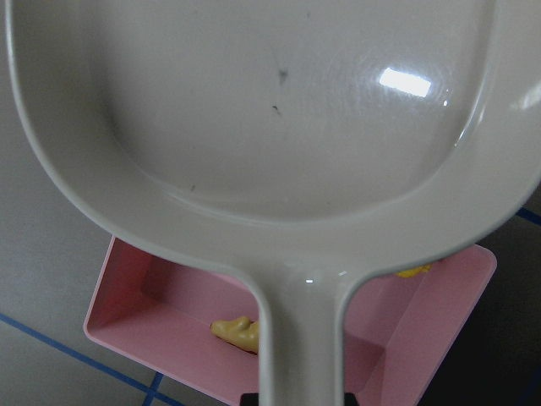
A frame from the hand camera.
Say whether the surface at x=99, y=136 is located less than 100 mm from the camera that shot this.
Options: Yes | No

No

how far away is the surface at x=404, y=98 from the camera in this shot
Options: 113 mm | 177 mm | 278 mm | 72 mm

177 mm

What's the length of the vector from the surface at x=99, y=136 to the surface at x=200, y=386?
Options: 578 mm | 1144 mm | 2265 mm | 292 mm

292 mm

Verify: the surface at x=193, y=304 has smaller depth from the camera than the surface at x=200, y=386.
Options: Yes | No

No

Which one is farther, camera-wise: the surface at x=407, y=77 or the surface at x=46, y=173?
Options: the surface at x=407, y=77 | the surface at x=46, y=173

the surface at x=46, y=173

depth from camera for the surface at x=253, y=344
Options: 443 mm | 224 mm

443 mm

How far from the surface at x=407, y=77 is the surface at x=46, y=173?
Options: 1202 mm | 739 mm | 279 mm | 454 mm

454 mm

